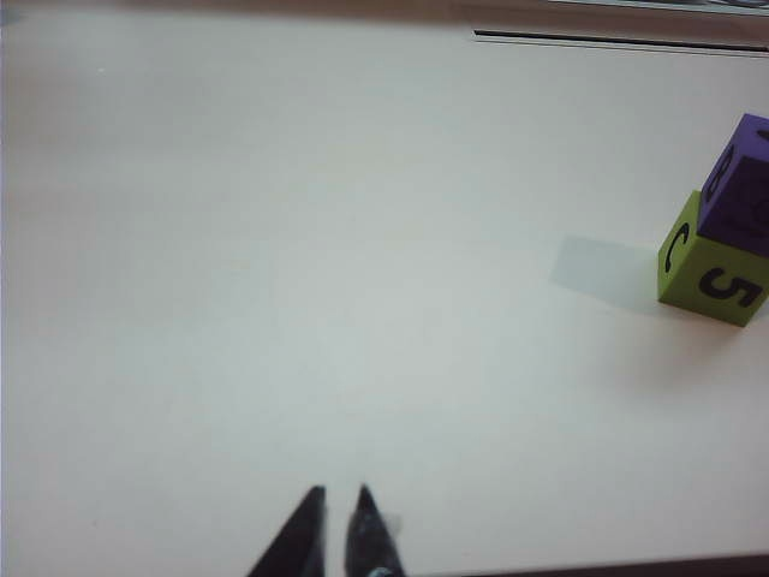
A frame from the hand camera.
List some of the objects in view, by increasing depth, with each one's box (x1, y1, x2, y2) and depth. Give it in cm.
purple cube: [698, 114, 769, 257]; 27.9 cm
green cube: [657, 191, 769, 326]; 30.7 cm

